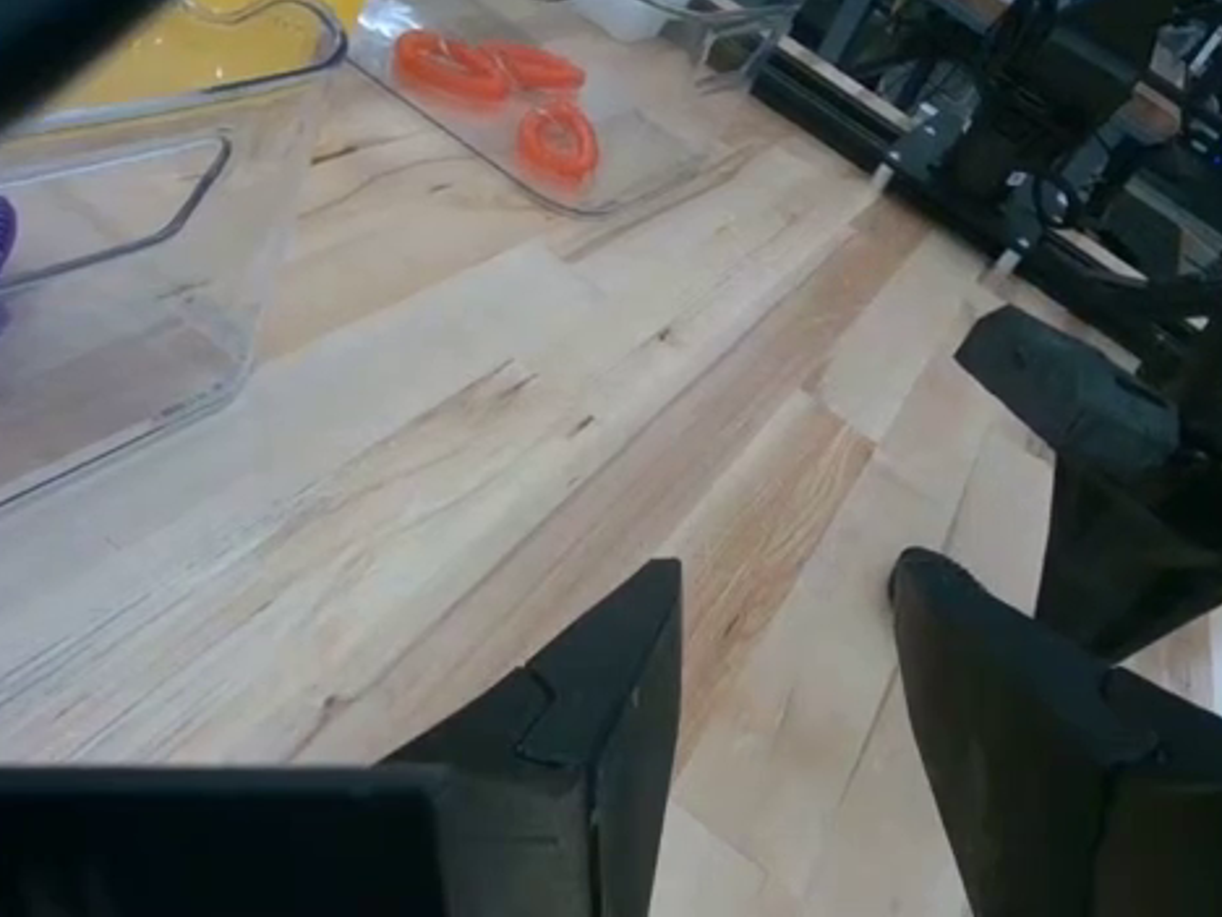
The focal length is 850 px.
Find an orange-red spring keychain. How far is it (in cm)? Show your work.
Pixel: (560, 137)
Edge pixels: (518, 139), (596, 139)
Apparent size = 596 - 518 = 78 px
True size ≈ 4.2 cm
Distance from the camera = focal length · true size / apparent size = 850 · 4.2 / 78 = 45.8 cm
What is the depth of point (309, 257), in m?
0.31
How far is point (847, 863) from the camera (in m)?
0.24
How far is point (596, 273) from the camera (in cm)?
38.5
